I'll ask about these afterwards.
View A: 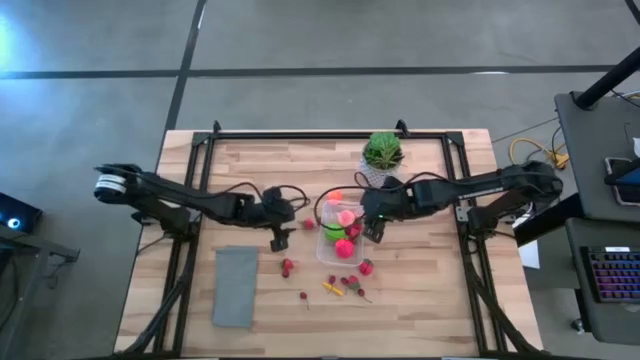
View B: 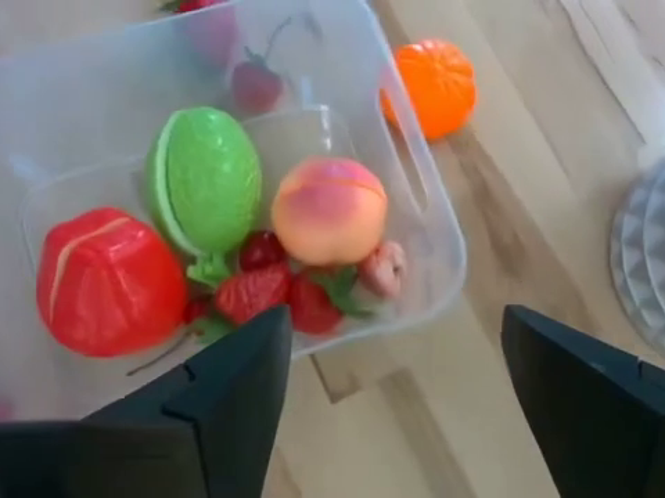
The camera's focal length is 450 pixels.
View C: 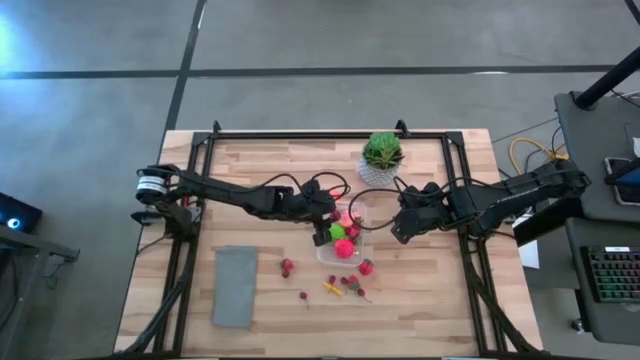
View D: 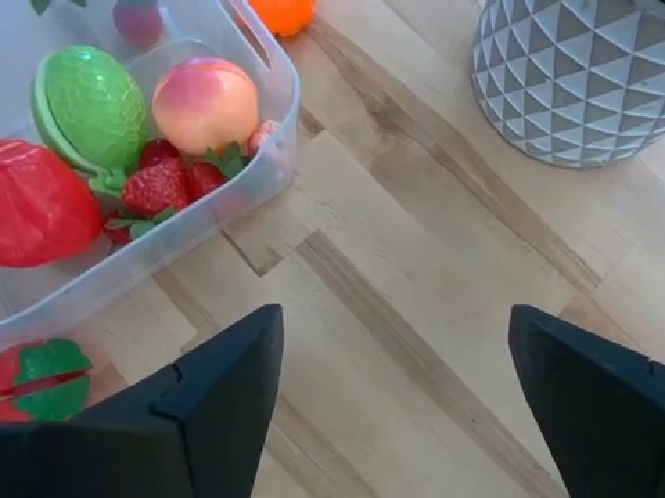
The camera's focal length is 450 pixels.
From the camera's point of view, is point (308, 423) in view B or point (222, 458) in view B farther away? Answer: point (308, 423) in view B
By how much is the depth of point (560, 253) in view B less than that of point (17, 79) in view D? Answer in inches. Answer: 1.6 in
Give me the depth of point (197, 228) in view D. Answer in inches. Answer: about 9.3 in
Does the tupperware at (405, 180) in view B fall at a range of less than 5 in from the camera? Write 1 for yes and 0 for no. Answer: 0
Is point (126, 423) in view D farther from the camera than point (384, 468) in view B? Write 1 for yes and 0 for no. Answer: 0
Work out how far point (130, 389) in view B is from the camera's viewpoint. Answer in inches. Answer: about 9.0 in
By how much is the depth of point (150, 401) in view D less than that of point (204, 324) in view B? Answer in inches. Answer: 5.6 in
